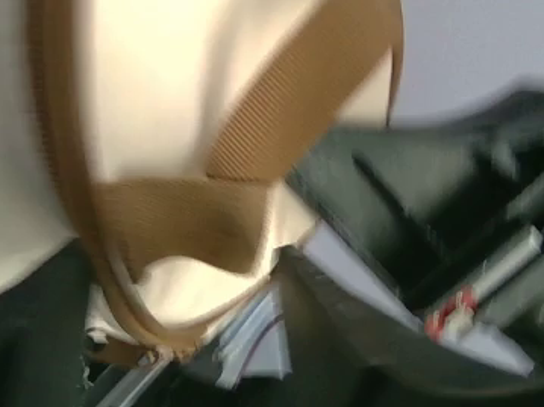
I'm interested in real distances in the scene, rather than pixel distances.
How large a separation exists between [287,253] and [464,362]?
62 mm

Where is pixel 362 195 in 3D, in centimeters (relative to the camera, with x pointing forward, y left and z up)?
(22.1, -3.2, 0.3)

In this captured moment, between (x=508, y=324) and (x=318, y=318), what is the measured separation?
0.17 m

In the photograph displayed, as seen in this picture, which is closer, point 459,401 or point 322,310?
point 459,401

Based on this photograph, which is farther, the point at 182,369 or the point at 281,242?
the point at 182,369

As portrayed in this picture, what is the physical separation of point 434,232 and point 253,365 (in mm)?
568

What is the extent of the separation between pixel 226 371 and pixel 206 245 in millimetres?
580

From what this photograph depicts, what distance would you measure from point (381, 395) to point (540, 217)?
0.18 meters

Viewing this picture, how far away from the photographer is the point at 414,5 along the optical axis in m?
0.64

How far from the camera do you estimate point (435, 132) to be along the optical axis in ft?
0.74

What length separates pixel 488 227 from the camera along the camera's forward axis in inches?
8.64

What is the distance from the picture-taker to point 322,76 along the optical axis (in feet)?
0.57

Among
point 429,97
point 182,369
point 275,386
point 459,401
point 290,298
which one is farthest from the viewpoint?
point 429,97

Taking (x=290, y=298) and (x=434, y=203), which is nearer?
(x=290, y=298)

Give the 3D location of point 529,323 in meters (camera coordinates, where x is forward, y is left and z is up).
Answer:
(0.240, -0.097, -0.045)

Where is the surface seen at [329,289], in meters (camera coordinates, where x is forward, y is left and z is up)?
(0.109, -0.010, -0.015)

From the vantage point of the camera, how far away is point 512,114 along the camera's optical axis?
23.4cm

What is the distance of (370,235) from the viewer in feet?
0.74

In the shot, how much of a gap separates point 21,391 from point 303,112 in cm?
11.5

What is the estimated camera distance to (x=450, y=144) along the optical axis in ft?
0.72

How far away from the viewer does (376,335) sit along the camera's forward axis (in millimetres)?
90

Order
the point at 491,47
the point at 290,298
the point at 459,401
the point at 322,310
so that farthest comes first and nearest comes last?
the point at 491,47
the point at 290,298
the point at 322,310
the point at 459,401

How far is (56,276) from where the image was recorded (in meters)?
0.11
